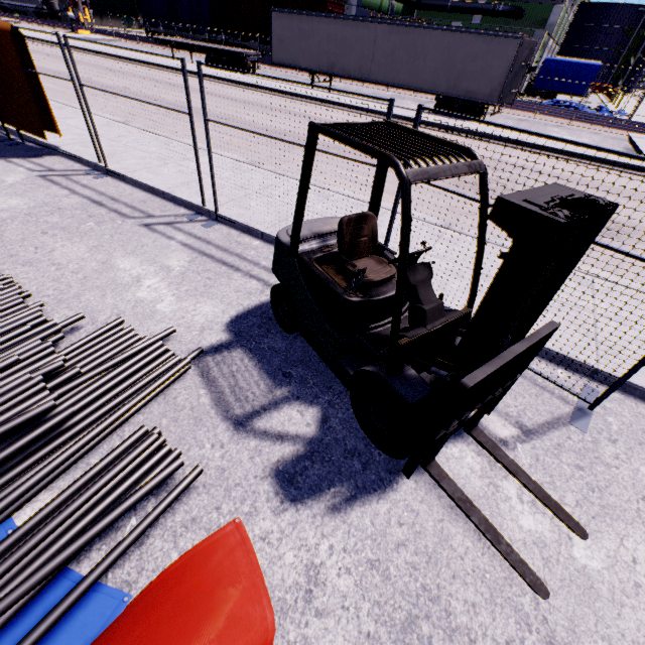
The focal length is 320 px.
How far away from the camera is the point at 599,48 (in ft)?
202

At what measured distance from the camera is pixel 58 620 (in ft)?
5.82

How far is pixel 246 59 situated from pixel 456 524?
29987mm

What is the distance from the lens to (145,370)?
314 centimetres

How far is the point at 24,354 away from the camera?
2.91m

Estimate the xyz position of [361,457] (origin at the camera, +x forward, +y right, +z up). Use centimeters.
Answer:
(282, 34, -118)

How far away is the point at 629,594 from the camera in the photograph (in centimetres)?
227

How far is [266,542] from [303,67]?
26.3 meters

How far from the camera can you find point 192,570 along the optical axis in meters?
2.05

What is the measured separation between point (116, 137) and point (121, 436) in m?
9.12

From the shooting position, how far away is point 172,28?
35969 millimetres

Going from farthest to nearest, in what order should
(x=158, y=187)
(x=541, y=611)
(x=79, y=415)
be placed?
(x=158, y=187) → (x=79, y=415) → (x=541, y=611)

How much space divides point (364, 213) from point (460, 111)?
19506mm

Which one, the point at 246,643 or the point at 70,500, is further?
the point at 70,500

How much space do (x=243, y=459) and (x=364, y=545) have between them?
3.73 feet

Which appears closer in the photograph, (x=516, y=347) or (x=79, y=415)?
(x=516, y=347)

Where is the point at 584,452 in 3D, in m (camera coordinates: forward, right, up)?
(3.08, 2.50, -1.24)

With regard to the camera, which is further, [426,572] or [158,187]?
[158,187]

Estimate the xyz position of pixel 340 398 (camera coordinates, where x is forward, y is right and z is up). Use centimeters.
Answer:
(326, 18, -77)

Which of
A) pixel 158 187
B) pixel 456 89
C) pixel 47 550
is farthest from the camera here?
pixel 456 89

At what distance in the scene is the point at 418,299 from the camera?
2559 millimetres

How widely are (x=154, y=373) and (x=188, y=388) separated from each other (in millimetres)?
345

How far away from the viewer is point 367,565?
2.24 m
